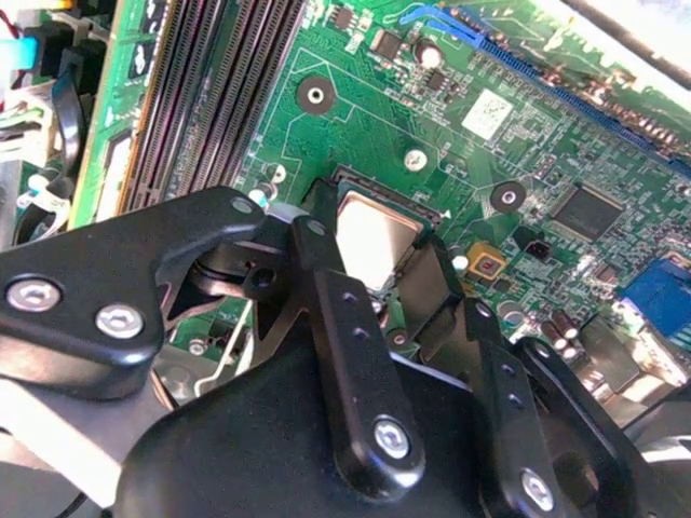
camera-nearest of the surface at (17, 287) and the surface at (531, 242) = the surface at (17, 287)
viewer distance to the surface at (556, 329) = 17.6 centimeters
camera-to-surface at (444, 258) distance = 14.3 centimeters
